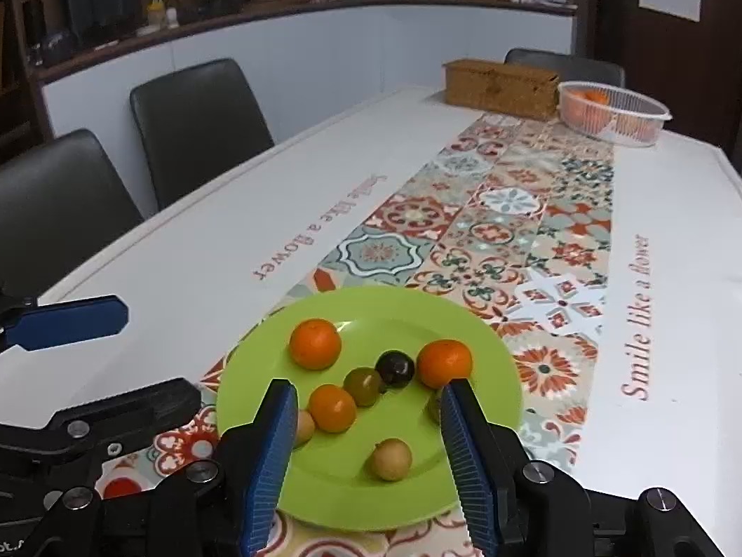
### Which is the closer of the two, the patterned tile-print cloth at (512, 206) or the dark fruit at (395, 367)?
The dark fruit.

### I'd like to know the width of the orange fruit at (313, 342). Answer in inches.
That'd be about 1.6 in.

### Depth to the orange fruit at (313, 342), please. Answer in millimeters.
Depth: 317 mm.

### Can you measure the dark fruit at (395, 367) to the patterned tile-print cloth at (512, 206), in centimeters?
roughly 32.5 cm

